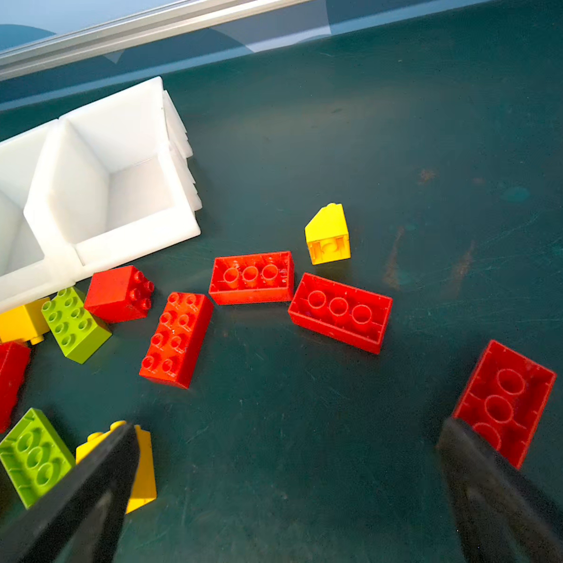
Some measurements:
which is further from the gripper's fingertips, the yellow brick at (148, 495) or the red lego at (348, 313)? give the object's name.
yellow brick
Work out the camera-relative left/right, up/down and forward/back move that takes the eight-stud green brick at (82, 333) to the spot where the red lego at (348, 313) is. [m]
right 0.210, up 0.023, back 0.047
